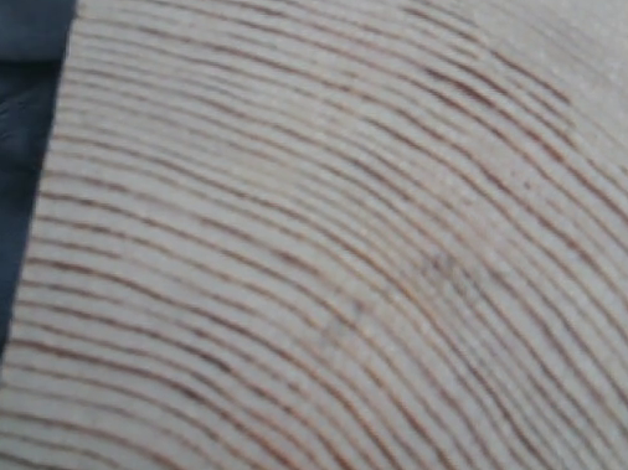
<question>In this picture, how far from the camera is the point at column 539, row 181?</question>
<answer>71 millimeters</answer>
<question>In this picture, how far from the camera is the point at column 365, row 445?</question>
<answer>64 millimeters</answer>
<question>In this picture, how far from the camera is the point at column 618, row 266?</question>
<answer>69 millimeters</answer>
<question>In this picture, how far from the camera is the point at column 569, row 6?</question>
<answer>75 millimeters</answer>
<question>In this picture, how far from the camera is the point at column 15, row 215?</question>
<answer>245 millimeters</answer>
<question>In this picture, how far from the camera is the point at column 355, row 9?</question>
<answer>75 millimeters</answer>
